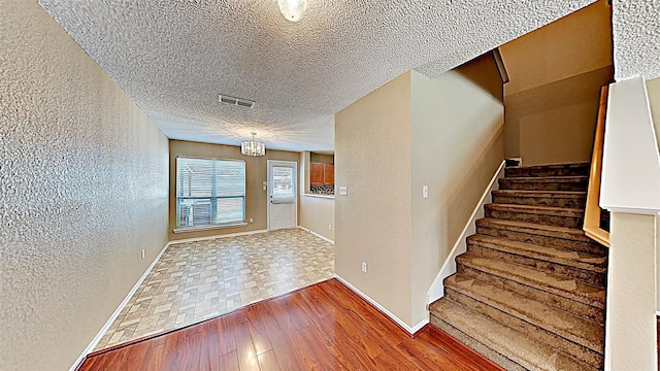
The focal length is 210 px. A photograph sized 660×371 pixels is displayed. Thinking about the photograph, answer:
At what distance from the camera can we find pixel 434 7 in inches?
46.2

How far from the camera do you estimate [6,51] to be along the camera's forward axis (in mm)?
990

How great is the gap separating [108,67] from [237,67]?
1.06 metres

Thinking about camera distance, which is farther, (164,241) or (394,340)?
(164,241)

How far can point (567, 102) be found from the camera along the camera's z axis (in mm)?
3006

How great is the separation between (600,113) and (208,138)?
5.32 meters

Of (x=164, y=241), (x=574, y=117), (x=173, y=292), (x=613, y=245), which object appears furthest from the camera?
(x=164, y=241)

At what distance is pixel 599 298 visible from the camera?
4.63 feet

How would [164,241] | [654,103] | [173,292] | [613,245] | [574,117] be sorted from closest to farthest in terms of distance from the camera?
[613,245]
[654,103]
[173,292]
[574,117]
[164,241]

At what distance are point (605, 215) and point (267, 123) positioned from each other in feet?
12.8

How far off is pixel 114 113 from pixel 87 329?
180 centimetres

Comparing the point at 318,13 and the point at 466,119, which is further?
the point at 466,119

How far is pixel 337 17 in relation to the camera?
1.24 metres

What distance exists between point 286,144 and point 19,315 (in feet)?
14.1

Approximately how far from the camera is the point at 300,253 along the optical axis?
12.7 ft

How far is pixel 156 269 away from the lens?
3.13 meters

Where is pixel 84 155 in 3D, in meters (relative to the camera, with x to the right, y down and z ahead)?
(-1.78, -0.22, 1.54)

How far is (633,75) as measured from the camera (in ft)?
4.28

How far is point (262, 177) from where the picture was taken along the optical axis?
5.53m

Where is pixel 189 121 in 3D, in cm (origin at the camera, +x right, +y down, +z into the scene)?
(-210, -96, 317)

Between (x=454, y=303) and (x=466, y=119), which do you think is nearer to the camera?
(x=454, y=303)

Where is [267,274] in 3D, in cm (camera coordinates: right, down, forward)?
(-87, 124, 296)

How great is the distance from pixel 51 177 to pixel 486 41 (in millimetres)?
2867
